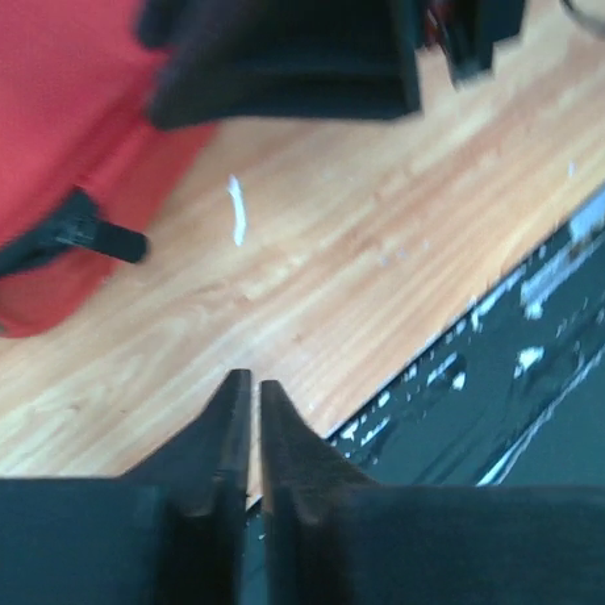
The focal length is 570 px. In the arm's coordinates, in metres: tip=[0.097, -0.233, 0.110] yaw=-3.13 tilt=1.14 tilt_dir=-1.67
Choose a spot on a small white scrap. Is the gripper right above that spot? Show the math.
Small white scrap: pixel (232, 184)
Going straight down, the gripper lands at: (201, 421)
Error right in the picture ≈ 0.010 m
Error up in the picture ≈ 0.114 m
Picture right, in the arm's axes = (cos(yaw), sin(yaw)) = (cos(-3.13), sin(-3.13)) = (-1.000, -0.012)
Picture up, in the arm's axes = (-sin(yaw), cos(yaw)) = (0.012, -1.000)
Move = error right × picture right + error up × picture up = 0.010 × (-1.000, -0.012) + 0.114 × (0.012, -1.000) = (-0.009, -0.114) m
Goal = tip + move = (0.097, -0.233) + (-0.009, -0.114) = (0.088, -0.347) m
Distance to move = √((-0.009)² + (-0.114)²) = 0.114 m
Lined up (within 0.02 m)? 0.114 ≥ 0.02, so no
